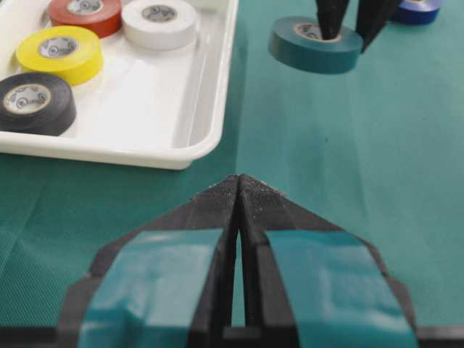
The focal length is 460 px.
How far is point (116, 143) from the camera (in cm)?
33.9
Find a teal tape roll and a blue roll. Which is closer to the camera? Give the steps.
Teal tape roll: at (297, 45), depth ≈ 30.9 cm
Blue roll: at (416, 12), depth ≈ 53.1 cm
Comparison: 30.9 < 53.1
Answer: teal tape roll
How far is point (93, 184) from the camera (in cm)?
34.2
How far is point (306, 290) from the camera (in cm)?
6.2
